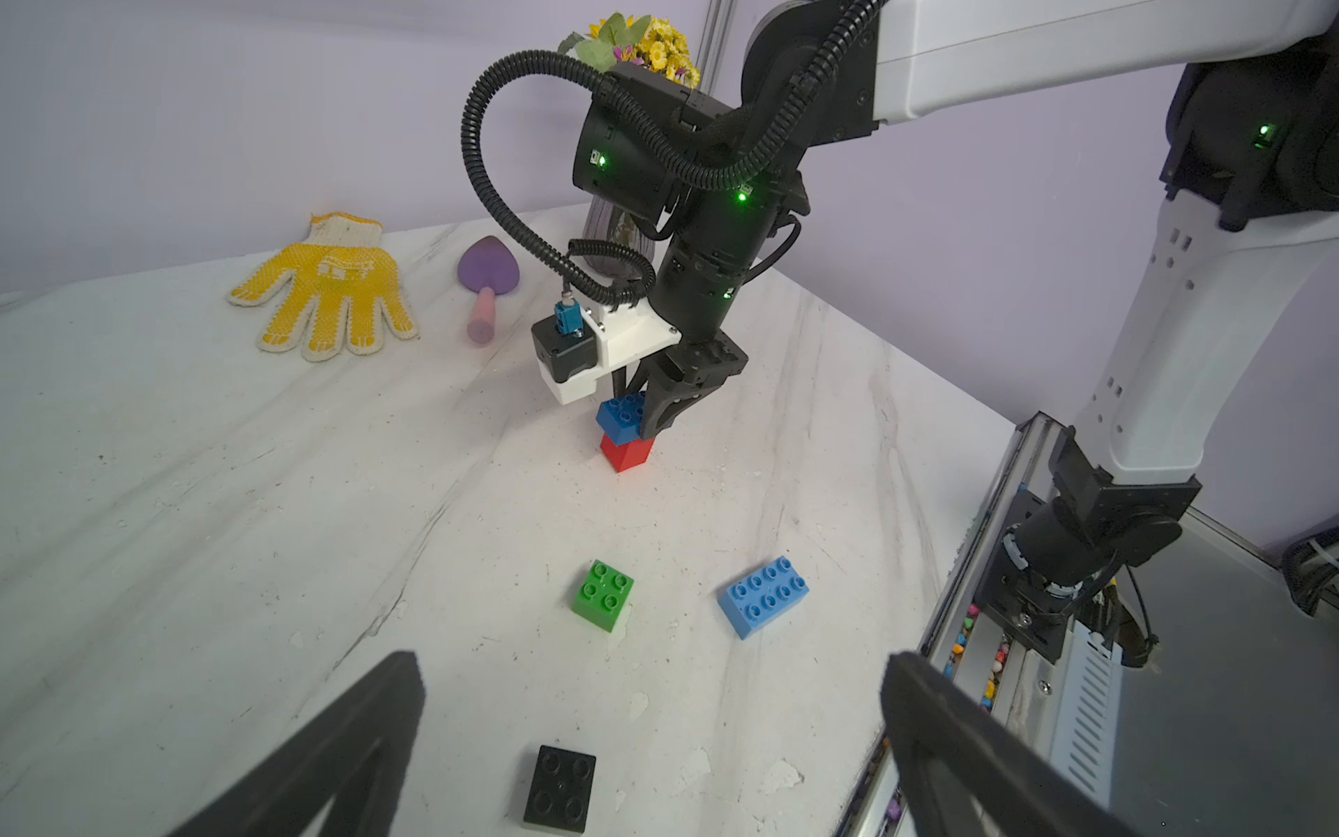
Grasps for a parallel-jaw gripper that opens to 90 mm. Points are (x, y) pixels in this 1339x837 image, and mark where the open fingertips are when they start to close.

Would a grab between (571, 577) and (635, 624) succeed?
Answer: Yes

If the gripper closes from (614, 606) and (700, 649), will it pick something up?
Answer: No

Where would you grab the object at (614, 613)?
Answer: [[570, 581], [635, 617]]

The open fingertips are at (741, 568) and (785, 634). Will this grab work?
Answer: Yes

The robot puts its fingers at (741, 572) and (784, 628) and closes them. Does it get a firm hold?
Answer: Yes

